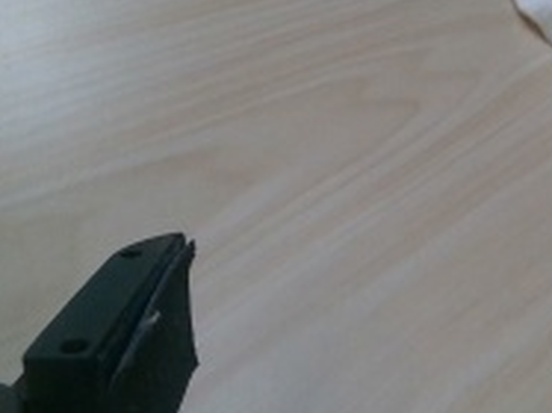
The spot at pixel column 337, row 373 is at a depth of 16.8 cm.
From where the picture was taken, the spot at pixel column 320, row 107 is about 23.7 cm away.
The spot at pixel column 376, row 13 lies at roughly 28.5 cm from the camera.
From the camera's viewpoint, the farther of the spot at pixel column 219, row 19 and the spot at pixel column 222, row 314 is the spot at pixel column 219, row 19.
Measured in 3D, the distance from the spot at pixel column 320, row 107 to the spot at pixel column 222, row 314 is 9.5 cm.
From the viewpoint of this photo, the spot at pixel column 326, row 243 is 19.5 cm away.
